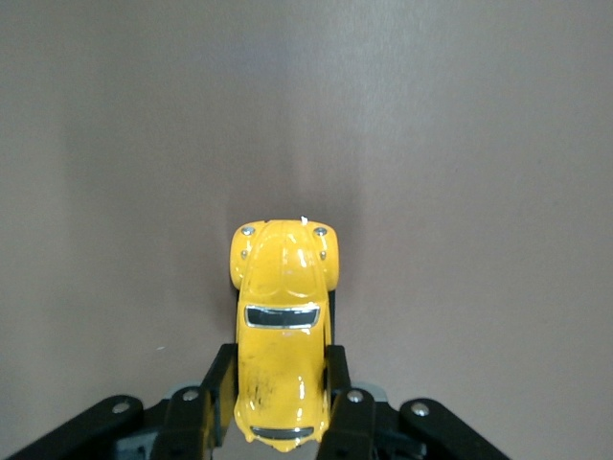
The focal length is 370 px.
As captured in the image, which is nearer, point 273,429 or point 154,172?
point 273,429

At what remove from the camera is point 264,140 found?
17.9 cm

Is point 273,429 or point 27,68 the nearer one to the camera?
point 273,429

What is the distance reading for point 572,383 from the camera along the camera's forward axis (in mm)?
193

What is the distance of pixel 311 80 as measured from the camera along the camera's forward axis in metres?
0.178

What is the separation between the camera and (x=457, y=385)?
19.0 centimetres

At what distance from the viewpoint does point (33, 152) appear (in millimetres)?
176

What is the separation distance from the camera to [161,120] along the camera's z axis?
6.97 inches

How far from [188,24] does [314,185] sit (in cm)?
9.7

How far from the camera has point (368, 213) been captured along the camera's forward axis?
0.183 m

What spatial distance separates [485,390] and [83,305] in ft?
0.683

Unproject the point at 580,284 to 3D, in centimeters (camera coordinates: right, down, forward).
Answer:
(14.0, 2.7, 18.9)

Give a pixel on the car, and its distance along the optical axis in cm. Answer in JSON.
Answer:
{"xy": [283, 331], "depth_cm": 14.5}

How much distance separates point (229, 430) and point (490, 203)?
17.5cm

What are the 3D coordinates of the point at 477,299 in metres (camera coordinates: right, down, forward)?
(0.086, 0.035, 0.188)

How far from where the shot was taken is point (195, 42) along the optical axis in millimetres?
175

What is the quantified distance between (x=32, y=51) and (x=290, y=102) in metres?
0.124
